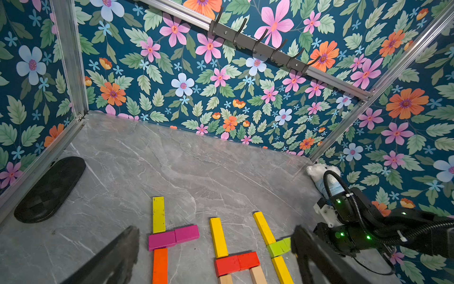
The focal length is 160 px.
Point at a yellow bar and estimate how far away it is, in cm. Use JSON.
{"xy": [158, 200], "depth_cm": 43.2}
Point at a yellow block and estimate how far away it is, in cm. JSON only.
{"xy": [220, 244], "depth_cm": 40.7}
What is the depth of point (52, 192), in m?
0.337
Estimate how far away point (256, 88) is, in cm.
66.2
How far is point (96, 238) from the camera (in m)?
0.340
